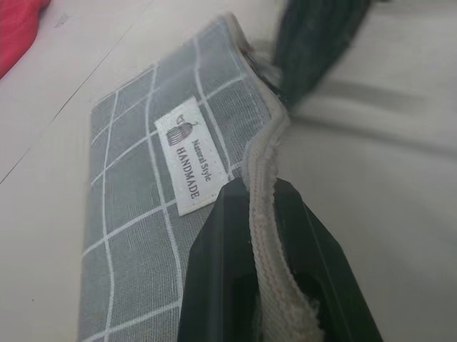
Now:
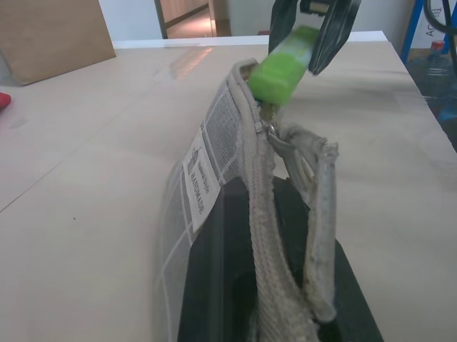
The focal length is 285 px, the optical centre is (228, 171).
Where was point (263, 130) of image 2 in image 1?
moved
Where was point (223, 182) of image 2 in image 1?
moved
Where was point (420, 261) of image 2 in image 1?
out of view
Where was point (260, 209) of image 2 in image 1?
moved
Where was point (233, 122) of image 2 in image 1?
moved
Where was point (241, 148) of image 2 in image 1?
moved
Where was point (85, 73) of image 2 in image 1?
out of view
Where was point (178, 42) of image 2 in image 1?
out of view
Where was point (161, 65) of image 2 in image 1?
out of view
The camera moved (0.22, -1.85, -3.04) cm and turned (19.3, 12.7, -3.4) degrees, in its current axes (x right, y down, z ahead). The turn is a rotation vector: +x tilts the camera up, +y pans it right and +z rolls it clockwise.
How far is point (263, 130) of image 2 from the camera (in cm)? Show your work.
Same point in image 1: it moved, so can't triangulate
Depth by eye: about 9.1 cm
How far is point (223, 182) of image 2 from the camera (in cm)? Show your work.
Same point in image 1: it moved, so can't triangulate
Depth by eye: about 10.2 cm
